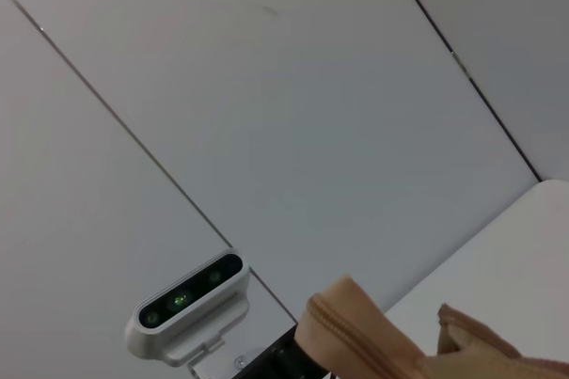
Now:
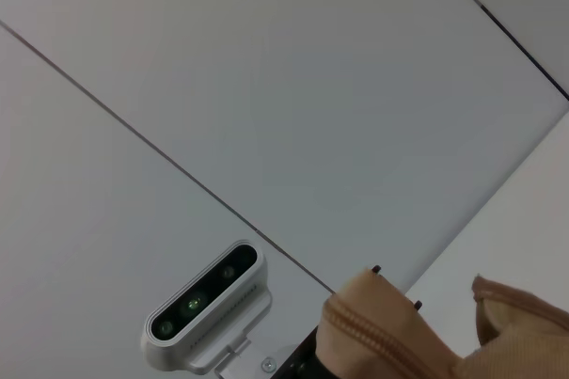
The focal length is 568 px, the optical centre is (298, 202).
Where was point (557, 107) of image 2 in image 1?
[525, 180]
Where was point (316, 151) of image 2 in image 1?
[301, 184]
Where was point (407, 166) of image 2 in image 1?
[382, 212]
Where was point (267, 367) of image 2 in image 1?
[239, 364]
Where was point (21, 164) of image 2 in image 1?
[19, 150]
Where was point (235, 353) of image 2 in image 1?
[209, 351]
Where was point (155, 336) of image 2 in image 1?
[141, 323]
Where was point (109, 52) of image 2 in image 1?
[124, 61]
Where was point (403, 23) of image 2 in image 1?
[398, 81]
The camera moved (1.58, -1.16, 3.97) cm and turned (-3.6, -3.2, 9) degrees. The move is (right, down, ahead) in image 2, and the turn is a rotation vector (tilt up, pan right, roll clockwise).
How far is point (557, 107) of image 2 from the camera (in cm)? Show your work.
Match in image 1: (525, 180)
Lens distortion: small
Without the rotation = (525, 180) rotated by (3.6, 3.2, -9) degrees = (555, 104)
Shift in y = 104 − 107 = -3 px, too small to triangulate
Depth ≈ 75.8 cm
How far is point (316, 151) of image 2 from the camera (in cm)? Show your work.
Match in image 1: (301, 184)
Lens distortion: small
Without the rotation = (301, 184) rotated by (3.6, 3.2, -9) degrees = (327, 145)
Shift in x = 327 − 316 = 11 px
Pixels from centre = 327 − 298 = 29 px
Depth = (focal length × move right − pixels from centre × move ahead) / shift = (568 × 1.58 − 29 × 3.97) / 11 = (897.44 − 115.13) / 11 = 782.31 / 11 = 71.1 cm
